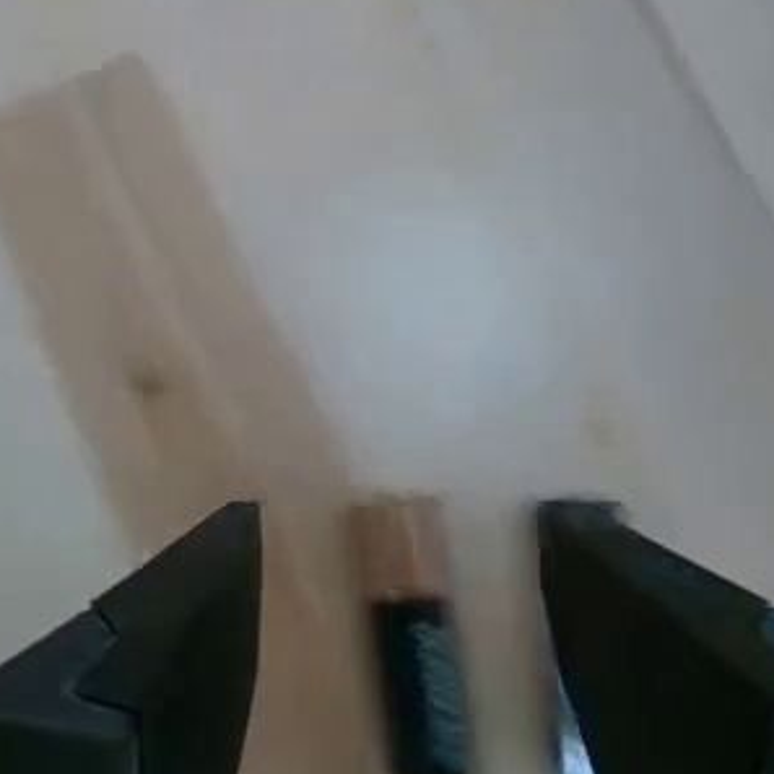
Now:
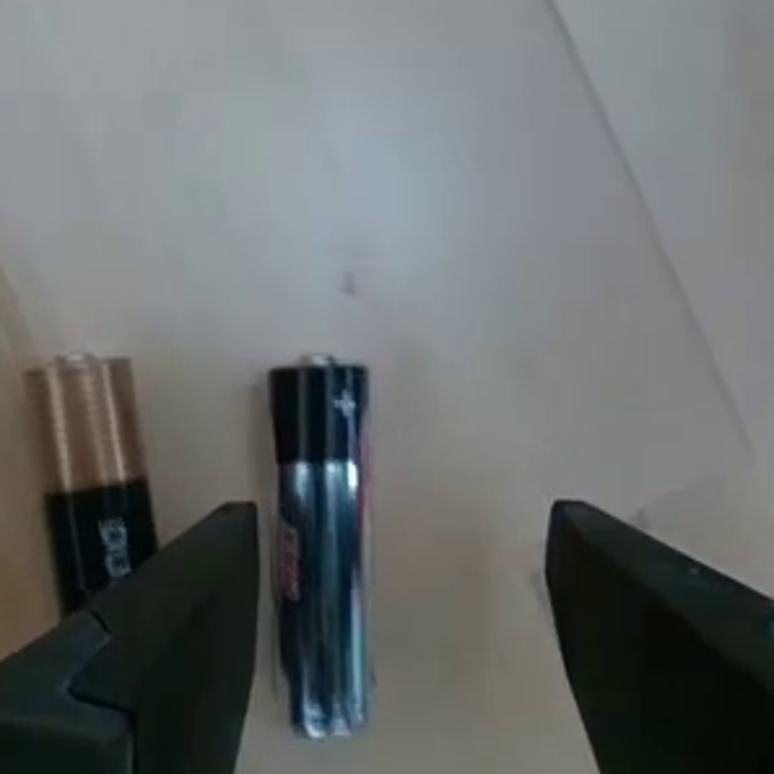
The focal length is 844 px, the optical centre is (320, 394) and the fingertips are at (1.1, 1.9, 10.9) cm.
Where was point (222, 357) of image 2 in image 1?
[502, 492]
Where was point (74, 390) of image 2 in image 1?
[387, 521]
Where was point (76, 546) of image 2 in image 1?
[391, 643]
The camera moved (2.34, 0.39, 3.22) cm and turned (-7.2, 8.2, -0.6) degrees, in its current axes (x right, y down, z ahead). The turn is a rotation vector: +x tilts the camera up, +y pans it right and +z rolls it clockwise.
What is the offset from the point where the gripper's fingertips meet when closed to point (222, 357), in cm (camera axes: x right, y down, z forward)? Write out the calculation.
In image 1: (502, 492)
Lens distortion: small
Corrected for the turn = (502, 492) rotated by (7.2, -8.2, 0.6) degrees = (377, 386)
Parallax in x = 377 - 222 = 155 px
Pixels from centre = 377 - 320 = 57 px
Depth = (focal length · move right - pixels from centre · move ahead) / parallax = (844 · 2.34 - 57 · 3.22) / 155 = (1974.96 - 183.54) / 155 = 1791.42 / 155 = 11.6 cm
Right of the camera = (x - centre x) · depth / focal length = (222 - 320) · 11.6 / 844 = -1.3 cm
Down from the camera = (y - centre y) · depth / focal length = (357 - 394) · 11.6 / 844 = -0.5 cm
Offset = (right, down, depth) - fingertips = (-1.3, -0.5, 11.6) - (1.1, 1.9, 10.9) = (-2.4, -2.4, 0.7) cm
Would the fingertips close on that exact spot? no
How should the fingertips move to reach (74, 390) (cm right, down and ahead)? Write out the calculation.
In image 1: (387, 521)
Lens distortion: small
Corrected for the turn = (387, 521) rotated by (7.2, -8.2, 0.6) degrees = (265, 414)
Parallax in x = 265 - 74 = 191 px
Pixels from centre = 265 - 320 = -55 px
Depth = (focal length · move right - pixels from centre · move ahead) / parallax = (844 · 2.34 - (-55) · 3.22) / 191 = (1974.96 - (-177.1)) / 191 = 2152.06 / 191 = 11.3 cm
Right of the camera = (x - centre x) · depth / focal length = (74 - 320) · 11.3 / 844 = -3.3 cm
Down from the camera = (y - centre y) · depth / focal length = (390 - 394) · 11.3 / 844 = -0.1 cm
Offset = (right, down, depth) - fingertips = (-3.3, -0.1, 11.3) - (1.1, 1.9, 10.9) = (-4.4, -2.0, 0.4) cm
Would the fingertips close on that exact spot? maybe
